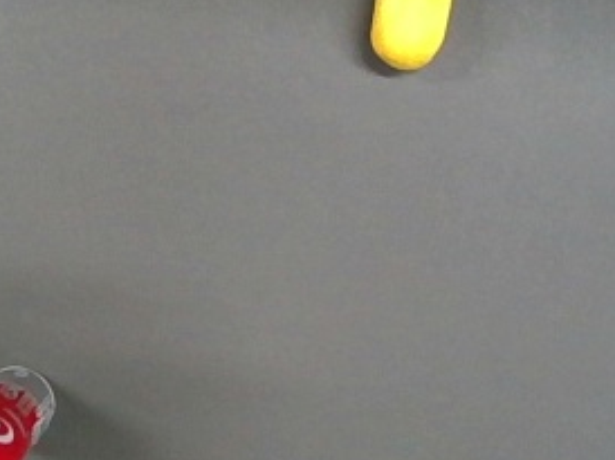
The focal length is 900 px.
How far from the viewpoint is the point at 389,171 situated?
1.909 ft

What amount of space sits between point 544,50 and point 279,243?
0.21 metres

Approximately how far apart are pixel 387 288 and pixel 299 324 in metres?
0.06

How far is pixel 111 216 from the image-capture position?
575mm

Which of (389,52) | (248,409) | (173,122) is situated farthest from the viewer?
(248,409)

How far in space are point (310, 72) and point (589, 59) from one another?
177 millimetres

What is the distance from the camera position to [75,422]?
60.0cm

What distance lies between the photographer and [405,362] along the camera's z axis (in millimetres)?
611

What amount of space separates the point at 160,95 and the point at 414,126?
164 millimetres

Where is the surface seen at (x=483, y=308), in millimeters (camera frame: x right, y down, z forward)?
(117, 52, 606)

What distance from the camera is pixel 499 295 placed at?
605 mm

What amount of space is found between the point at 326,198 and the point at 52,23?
0.21 m

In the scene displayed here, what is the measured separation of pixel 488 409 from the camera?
623 millimetres

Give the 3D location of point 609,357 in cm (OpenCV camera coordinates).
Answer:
(20.2, 8.5, 62.2)

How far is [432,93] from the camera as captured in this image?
1.878 ft

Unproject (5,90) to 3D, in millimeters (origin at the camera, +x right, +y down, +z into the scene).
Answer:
(-192, -89, 553)

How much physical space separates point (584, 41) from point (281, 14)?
0.19 meters

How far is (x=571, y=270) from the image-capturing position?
60.6 cm

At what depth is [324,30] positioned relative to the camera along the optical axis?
56.0 cm

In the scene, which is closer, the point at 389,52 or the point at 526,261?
the point at 389,52

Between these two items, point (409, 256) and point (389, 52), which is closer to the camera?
point (389, 52)

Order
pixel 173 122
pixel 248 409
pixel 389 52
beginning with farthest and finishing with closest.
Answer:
pixel 248 409, pixel 173 122, pixel 389 52

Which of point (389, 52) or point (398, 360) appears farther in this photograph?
point (398, 360)
